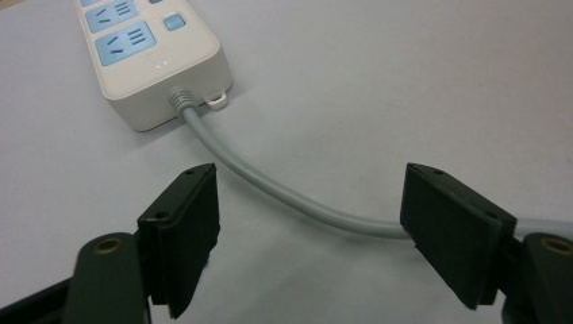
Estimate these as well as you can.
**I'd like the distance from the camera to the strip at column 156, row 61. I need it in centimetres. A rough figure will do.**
17 cm

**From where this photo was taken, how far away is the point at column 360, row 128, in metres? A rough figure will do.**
0.16 m

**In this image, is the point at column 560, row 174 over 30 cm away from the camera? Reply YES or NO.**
NO

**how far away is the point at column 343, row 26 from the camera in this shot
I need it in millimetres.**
212 mm

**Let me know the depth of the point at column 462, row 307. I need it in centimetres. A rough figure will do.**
11 cm

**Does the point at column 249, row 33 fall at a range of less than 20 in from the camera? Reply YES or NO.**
YES

